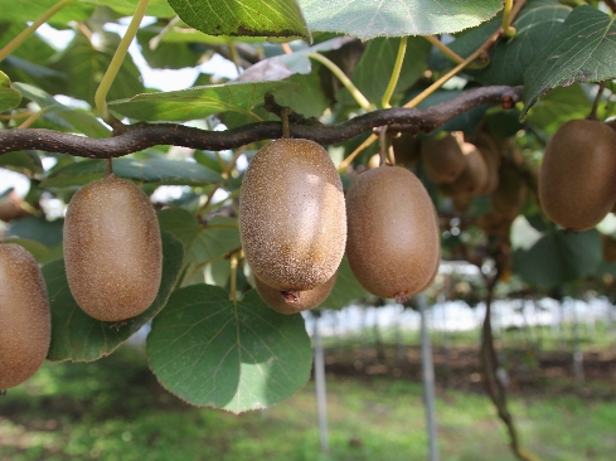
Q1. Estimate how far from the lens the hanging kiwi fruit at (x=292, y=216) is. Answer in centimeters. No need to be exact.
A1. 31 centimetres

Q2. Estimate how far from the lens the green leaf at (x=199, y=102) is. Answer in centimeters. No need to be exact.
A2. 34 centimetres

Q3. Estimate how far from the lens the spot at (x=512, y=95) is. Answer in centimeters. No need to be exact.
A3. 41 centimetres

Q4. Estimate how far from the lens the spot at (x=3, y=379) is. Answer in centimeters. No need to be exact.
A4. 34 centimetres

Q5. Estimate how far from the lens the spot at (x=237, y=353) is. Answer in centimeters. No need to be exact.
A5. 40 centimetres

